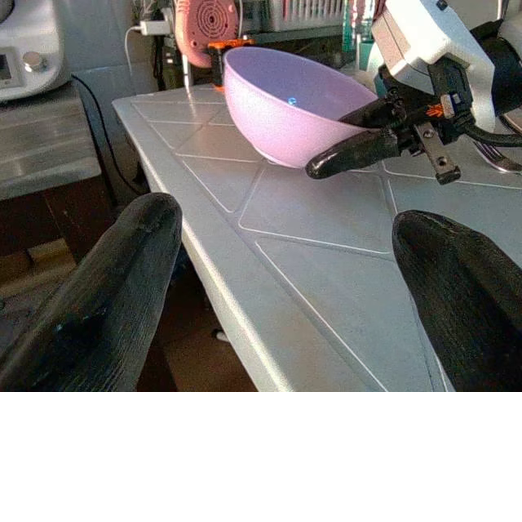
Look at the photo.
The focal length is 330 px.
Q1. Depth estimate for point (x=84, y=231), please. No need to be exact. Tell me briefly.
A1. 39 cm from the camera.

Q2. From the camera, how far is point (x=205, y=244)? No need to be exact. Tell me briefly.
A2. Depth: 21 cm.

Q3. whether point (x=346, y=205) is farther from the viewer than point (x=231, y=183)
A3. no

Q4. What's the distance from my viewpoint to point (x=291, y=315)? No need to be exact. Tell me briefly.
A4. Close to 16 cm.

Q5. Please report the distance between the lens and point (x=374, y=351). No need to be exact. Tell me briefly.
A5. I'd estimate 14 cm.

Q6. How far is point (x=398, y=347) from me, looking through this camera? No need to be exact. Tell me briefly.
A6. That's 14 cm.

